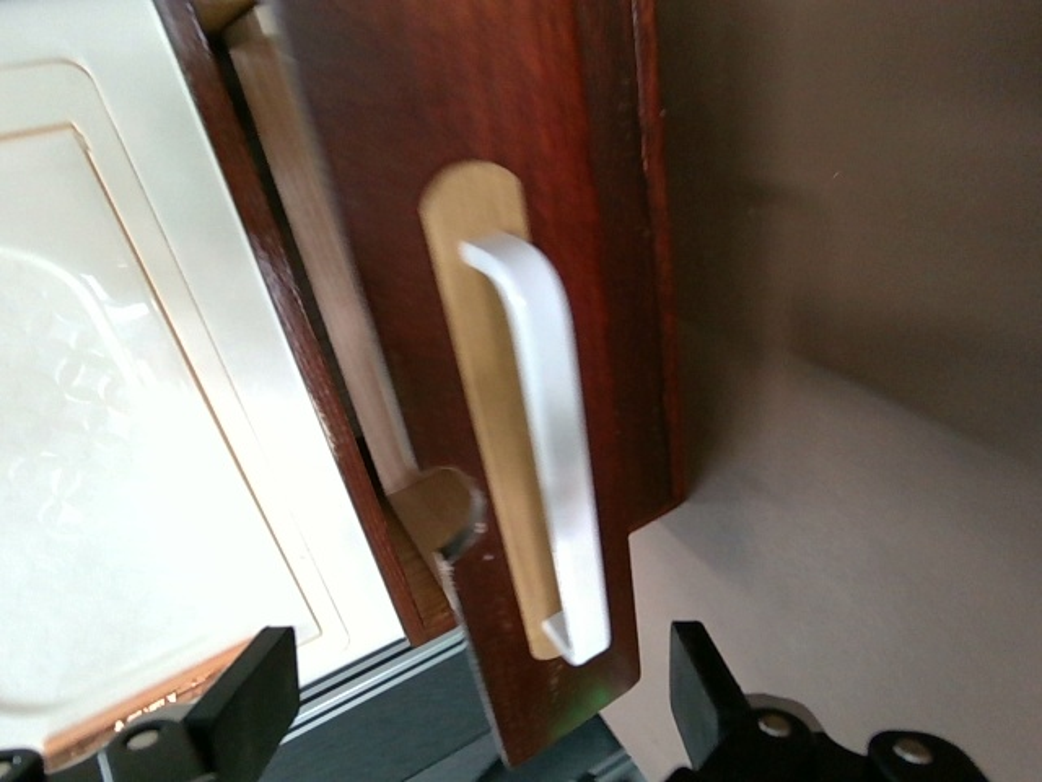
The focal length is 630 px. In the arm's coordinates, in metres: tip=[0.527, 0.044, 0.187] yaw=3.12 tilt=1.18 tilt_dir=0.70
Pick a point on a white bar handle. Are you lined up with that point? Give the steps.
White bar handle: at (544, 408)
Where the gripper would land if lowered straight down: (954, 350)
Error right in the picture ≈ -0.035 m
Error up in the picture ≈ 0.020 m (measured in the arm's xy plane; from this camera angle, the point appears below the landing spot)
Picture right, in the arm's axes = (cos(yaw), sin(yaw)) = (cos(3.12), sin(3.12)) = (-1.000, 0.022)
Picture up, in the arm's axes = (-sin(yaw), cos(yaw)) = (-0.022, -1.000)
Move = error right * picture right + error up * picture up = -0.035 * (-1.000, 0.022) + 0.020 * (-0.022, -1.000) = (0.035, -0.021) m
New position = tip + move = (0.527, 0.044) + (0.035, -0.021) = (0.562, 0.023) m
Length of the move = sqrt(0.035^2 + (-0.021)^2) = 0.041 m
Lined up (within 0.02 m)? 0.041 >= 0.02, so no
